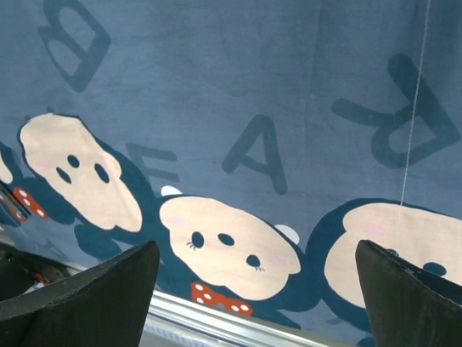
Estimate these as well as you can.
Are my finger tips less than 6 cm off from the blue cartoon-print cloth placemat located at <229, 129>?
No

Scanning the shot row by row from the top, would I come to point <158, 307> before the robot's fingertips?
No

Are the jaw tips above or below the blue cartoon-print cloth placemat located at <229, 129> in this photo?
Below

